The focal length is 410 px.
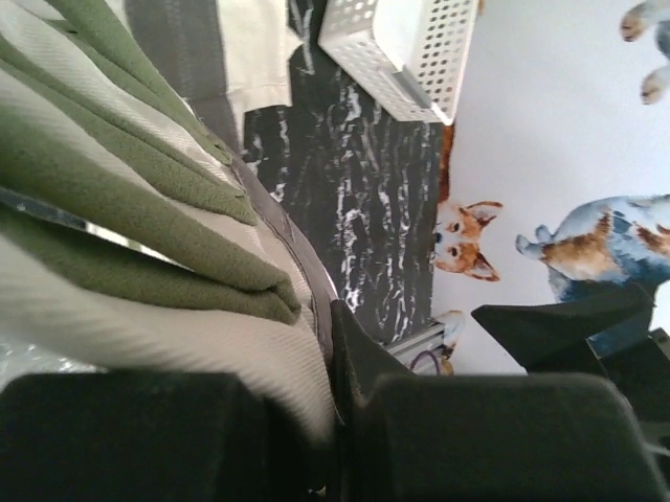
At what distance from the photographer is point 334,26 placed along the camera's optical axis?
0.44m

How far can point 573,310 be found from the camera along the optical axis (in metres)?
0.29

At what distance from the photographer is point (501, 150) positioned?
2.375ft

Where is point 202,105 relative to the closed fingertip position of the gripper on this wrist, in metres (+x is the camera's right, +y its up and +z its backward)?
(-0.104, 0.145, -0.194)

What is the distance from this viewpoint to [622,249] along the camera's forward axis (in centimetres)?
61.6

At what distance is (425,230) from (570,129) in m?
0.28

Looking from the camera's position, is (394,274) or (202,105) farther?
(394,274)

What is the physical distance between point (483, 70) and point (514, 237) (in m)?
0.31

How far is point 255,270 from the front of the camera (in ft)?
0.30

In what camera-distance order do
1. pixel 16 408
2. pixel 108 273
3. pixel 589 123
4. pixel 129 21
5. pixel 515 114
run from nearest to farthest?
pixel 16 408, pixel 108 273, pixel 129 21, pixel 589 123, pixel 515 114

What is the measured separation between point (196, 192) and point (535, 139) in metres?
0.72

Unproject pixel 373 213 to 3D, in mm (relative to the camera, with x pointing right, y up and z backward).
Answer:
(66, 58, -584)

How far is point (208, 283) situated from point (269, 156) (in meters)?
0.36

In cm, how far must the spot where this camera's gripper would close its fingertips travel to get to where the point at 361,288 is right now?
43.6

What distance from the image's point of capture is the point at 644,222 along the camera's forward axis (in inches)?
23.50

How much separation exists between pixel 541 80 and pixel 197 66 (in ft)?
1.94

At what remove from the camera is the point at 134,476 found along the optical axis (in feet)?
0.10

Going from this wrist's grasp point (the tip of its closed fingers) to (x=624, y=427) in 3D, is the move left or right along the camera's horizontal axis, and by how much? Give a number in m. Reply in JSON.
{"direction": "right", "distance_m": 0.024}

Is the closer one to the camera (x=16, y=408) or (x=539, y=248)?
(x=16, y=408)

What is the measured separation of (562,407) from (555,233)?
0.74m

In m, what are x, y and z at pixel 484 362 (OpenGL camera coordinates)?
(0.296, -0.203, -0.770)

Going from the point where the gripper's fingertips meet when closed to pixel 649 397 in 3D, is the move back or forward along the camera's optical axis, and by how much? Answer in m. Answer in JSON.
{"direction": "forward", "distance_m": 0.097}

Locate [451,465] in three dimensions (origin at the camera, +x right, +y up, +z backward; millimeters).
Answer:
(9, -15, -30)

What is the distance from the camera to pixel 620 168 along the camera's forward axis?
0.61 meters

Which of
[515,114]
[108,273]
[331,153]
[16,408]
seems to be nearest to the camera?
[16,408]

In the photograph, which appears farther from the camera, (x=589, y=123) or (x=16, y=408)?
(x=589, y=123)

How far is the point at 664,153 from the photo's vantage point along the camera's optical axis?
57.9 cm
